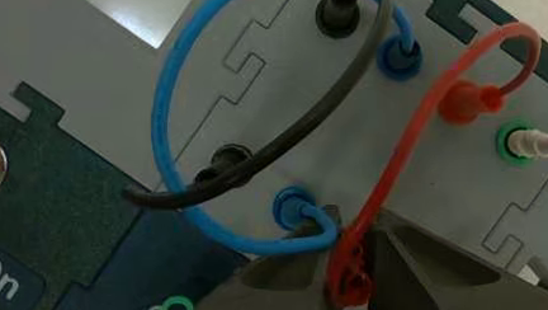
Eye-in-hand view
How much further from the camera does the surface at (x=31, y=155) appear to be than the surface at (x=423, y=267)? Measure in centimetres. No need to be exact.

8 centimeters.

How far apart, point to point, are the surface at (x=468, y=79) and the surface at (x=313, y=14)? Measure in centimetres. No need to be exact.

5 centimeters.

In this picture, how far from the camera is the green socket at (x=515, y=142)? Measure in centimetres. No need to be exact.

16 centimeters.

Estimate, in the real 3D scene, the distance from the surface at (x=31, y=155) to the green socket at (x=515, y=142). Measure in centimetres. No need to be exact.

15 centimeters.

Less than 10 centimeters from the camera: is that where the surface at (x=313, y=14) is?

Nope.

